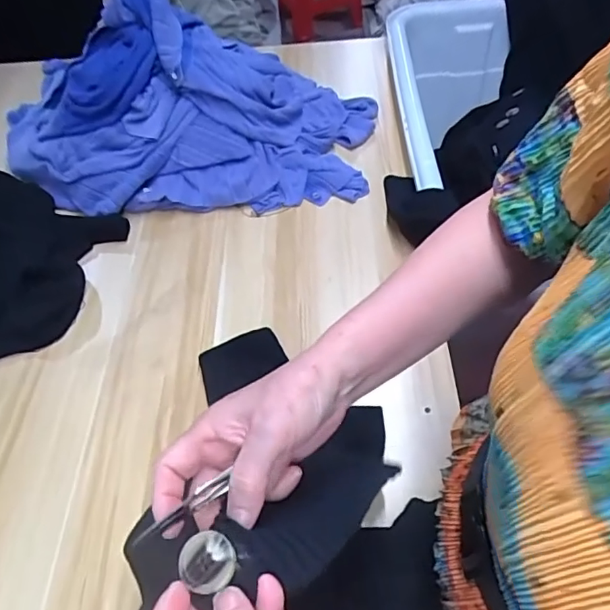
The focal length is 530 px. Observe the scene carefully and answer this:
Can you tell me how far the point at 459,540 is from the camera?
1.254 feet

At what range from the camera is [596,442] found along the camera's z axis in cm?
20.0

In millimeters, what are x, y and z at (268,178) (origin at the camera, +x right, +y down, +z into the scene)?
(-60, -207, 872)

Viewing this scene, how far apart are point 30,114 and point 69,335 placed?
1.831 feet

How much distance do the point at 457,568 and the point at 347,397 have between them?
16.5cm

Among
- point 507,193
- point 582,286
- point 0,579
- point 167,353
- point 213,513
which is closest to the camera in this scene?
point 582,286

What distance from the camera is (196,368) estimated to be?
2.311 feet

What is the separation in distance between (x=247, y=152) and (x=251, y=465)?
27.39 inches

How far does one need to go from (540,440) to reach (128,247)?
754 mm

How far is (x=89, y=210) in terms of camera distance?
2.841 feet

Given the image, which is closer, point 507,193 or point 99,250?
point 507,193

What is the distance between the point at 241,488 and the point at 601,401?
0.173m

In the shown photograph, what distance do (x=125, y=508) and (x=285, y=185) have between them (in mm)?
543

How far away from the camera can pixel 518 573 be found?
0.777ft

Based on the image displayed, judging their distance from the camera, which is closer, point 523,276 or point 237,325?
point 523,276

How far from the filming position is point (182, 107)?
2.889 ft

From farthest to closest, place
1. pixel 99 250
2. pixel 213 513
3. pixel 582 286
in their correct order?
1. pixel 99 250
2. pixel 213 513
3. pixel 582 286

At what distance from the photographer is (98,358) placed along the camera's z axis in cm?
71.6

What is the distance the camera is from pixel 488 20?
3.604 feet

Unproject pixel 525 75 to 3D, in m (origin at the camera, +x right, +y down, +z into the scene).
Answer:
(0.468, -0.485, 1.130)

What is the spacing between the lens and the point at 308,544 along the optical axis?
0.272 meters

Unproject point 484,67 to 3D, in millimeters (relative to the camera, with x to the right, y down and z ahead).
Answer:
(401, -531, 1193)
